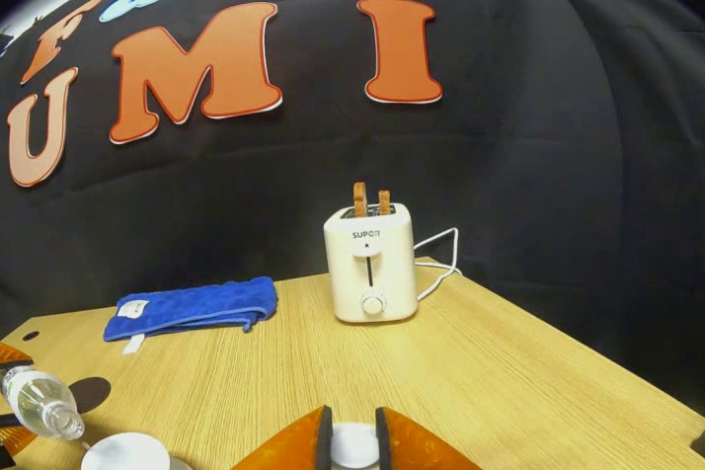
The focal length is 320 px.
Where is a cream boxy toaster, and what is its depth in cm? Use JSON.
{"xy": [366, 240], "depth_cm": 42.7}
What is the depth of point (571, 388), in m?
0.238
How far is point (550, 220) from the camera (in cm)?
56.1
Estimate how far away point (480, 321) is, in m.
0.417
